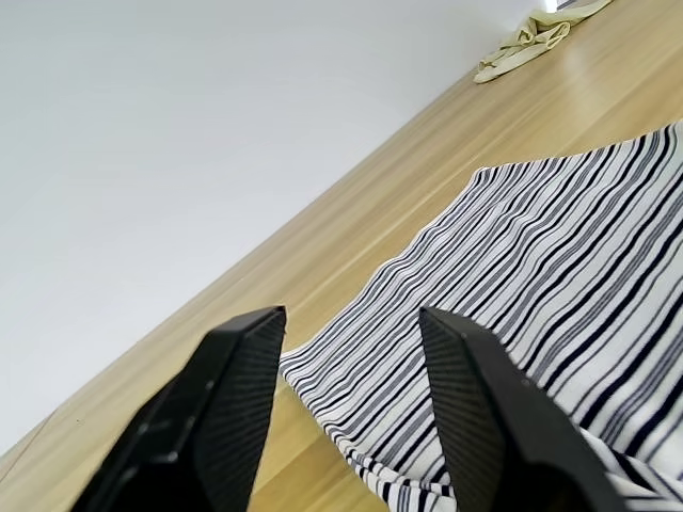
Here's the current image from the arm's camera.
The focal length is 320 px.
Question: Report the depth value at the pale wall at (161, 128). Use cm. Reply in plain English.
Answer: Relative to the camera, the pale wall at (161, 128) sits at a depth of 50.5 centimeters.

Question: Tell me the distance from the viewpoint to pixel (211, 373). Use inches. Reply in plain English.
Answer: Pixel (211, 373) has a depth from the camera of 2.4 inches.

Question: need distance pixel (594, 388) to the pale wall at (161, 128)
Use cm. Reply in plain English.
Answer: Straight-line distance, pixel (594, 388) to the pale wall at (161, 128): 60.9 centimeters.

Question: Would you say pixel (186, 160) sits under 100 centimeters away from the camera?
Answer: Yes.

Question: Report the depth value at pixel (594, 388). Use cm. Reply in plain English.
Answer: From the lens, pixel (594, 388) is about 13.7 centimeters away.

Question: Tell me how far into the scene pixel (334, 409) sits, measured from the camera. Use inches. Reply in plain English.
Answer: The depth of pixel (334, 409) is 8.6 inches.

